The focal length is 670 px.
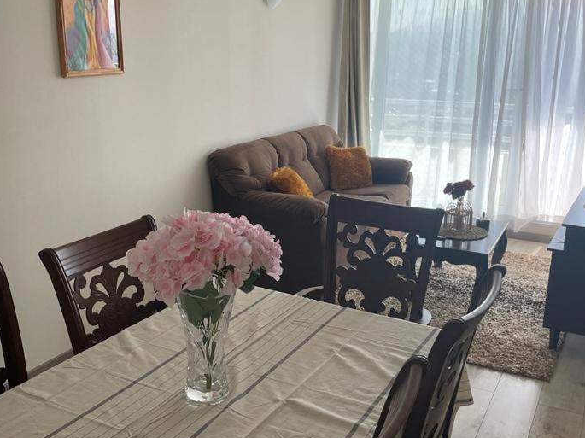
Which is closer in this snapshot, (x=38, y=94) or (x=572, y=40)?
(x=38, y=94)

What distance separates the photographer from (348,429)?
1.45 m

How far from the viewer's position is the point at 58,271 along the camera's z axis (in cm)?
189

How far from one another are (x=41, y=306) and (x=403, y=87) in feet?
13.2

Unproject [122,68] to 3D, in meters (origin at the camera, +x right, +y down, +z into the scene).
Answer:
(-0.91, -0.80, 3.58)

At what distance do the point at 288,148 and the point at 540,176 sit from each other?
2248mm

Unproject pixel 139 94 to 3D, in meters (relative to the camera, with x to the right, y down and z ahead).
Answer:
(-0.86, -0.70, 3.76)

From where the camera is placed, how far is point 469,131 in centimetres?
594

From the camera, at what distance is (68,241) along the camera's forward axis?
3349 millimetres

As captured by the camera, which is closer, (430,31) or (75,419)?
(75,419)

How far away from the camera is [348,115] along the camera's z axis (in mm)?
6264

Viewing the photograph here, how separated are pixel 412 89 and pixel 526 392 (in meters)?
3.54

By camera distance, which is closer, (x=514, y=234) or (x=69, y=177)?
(x=69, y=177)

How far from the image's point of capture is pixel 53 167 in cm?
321

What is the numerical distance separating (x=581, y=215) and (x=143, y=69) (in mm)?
2545

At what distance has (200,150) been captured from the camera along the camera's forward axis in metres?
4.40

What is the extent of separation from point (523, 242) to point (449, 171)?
2.99 ft

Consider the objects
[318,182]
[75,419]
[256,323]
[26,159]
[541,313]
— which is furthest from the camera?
[318,182]

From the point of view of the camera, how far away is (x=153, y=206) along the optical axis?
157 inches

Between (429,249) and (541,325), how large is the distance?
1.98 metres

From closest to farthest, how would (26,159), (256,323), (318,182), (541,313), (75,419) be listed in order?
(75,419) → (256,323) → (26,159) → (541,313) → (318,182)

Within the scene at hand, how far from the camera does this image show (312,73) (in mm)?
5864

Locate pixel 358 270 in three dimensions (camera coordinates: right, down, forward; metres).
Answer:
(0.24, 0.19, 2.40)
